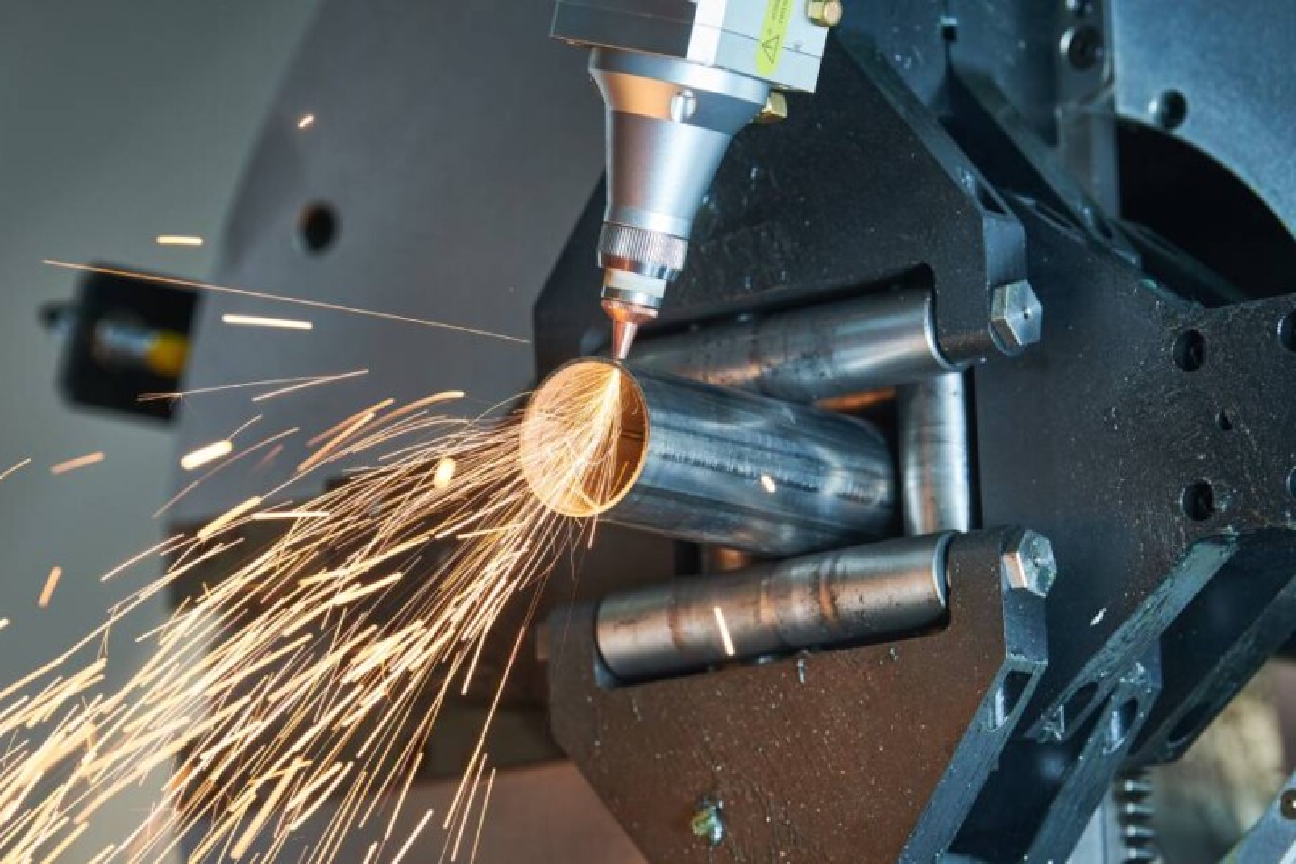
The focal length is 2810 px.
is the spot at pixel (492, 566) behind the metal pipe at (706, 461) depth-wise Yes
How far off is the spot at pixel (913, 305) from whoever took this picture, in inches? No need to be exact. 36
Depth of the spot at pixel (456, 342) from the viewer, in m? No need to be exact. 1.06
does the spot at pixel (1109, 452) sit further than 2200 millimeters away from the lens No
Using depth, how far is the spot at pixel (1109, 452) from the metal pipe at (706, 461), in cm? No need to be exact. 13
